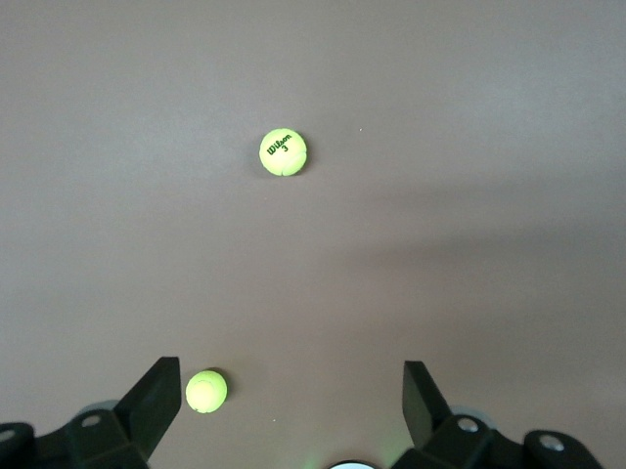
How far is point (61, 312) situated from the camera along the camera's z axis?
65.7 cm

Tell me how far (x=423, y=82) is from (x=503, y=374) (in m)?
0.514

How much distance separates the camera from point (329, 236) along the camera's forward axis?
621 mm

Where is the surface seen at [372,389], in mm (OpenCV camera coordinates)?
(100, 269, 674)

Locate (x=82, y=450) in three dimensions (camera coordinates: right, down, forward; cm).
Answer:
(-5.7, 5.2, 9.2)

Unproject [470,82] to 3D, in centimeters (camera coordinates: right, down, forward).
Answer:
(23.4, -23.6, 56.9)

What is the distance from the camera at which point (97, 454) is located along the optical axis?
86 mm

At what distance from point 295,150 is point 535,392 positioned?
1.946ft

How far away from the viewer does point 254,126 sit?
1.932ft

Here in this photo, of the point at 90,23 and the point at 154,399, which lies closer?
the point at 154,399

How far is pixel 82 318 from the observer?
65.8 centimetres

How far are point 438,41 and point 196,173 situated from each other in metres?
0.421

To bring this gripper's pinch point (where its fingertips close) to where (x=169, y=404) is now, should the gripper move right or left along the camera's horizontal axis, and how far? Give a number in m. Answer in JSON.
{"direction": "left", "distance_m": 0.045}

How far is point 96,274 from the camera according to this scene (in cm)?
64.2

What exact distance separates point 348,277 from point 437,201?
19.0 centimetres

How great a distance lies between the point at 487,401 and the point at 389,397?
17.6 cm

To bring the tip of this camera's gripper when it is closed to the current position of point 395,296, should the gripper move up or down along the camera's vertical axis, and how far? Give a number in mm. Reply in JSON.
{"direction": "down", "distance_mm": 35}

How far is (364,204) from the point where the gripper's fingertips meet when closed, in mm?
469

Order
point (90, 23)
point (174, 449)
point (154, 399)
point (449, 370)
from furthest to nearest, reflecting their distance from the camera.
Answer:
point (174, 449), point (449, 370), point (90, 23), point (154, 399)

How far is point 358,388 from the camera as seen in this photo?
2.213ft

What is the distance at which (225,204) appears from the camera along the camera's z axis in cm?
61.4

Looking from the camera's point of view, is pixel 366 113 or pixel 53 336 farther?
pixel 53 336

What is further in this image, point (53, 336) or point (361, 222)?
point (53, 336)

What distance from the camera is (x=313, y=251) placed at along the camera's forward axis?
2.056ft

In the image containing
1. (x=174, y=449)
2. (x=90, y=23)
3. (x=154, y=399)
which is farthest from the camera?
(x=174, y=449)

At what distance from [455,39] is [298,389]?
62.5cm

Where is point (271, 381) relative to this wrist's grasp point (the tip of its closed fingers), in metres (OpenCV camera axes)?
(-0.069, 0.193, 0.511)
